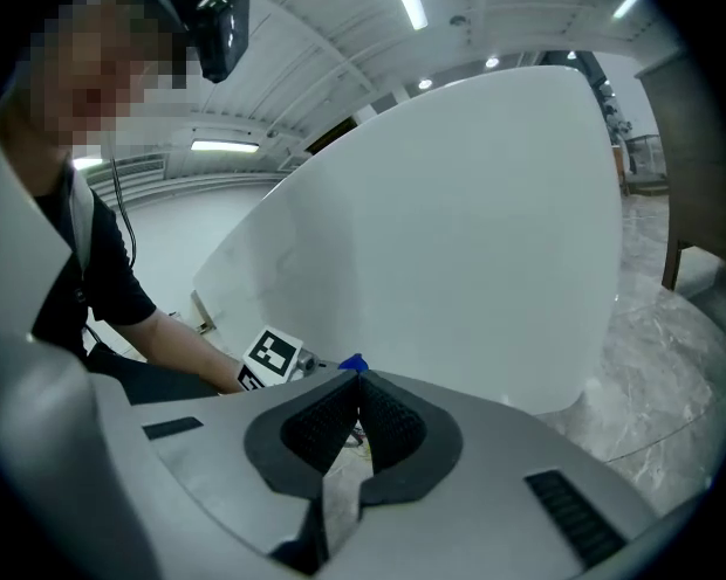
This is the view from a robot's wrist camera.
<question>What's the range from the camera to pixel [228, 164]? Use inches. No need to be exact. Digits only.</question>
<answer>106</answer>
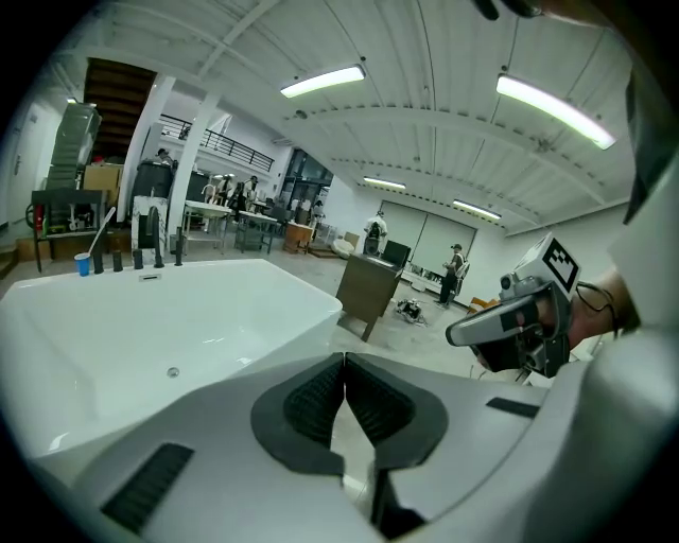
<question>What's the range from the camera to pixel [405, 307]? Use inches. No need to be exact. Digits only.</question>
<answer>104</answer>
